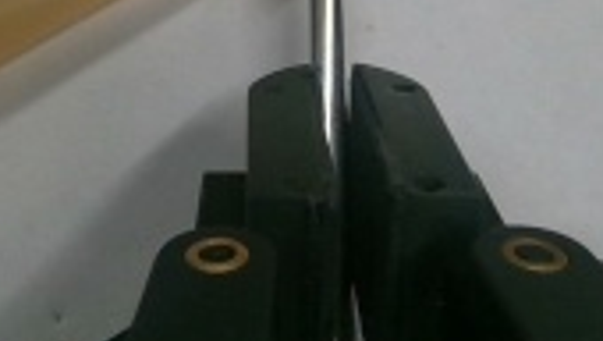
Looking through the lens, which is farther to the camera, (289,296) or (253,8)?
(253,8)

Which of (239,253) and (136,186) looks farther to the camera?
(136,186)

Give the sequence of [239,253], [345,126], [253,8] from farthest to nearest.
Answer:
[253,8] > [345,126] > [239,253]

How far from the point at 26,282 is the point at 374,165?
0.172 ft

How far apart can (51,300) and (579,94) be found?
8.9 centimetres

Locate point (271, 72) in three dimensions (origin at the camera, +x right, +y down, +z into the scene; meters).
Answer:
(-0.004, -0.014, 0.112)

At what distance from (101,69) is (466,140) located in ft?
0.191

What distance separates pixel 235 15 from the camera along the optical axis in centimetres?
12.3

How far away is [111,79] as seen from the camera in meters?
0.116

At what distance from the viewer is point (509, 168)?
0.405 ft

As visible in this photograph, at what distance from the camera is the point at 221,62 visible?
12.0 cm

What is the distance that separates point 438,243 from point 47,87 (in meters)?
0.067

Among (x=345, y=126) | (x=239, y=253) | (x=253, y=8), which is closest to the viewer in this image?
(x=239, y=253)

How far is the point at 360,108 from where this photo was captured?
93mm

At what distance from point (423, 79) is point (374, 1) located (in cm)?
1.6

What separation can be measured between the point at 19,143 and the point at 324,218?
0.183 feet

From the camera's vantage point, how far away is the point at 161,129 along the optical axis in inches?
4.53

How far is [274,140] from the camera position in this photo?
3.30 inches

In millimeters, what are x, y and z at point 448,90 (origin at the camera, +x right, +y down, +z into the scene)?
(24, -13, 126)

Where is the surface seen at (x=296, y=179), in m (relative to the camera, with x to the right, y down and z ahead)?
(-0.001, 0.001, 0.078)

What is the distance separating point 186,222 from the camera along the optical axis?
0.365 feet

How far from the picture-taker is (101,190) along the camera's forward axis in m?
0.111
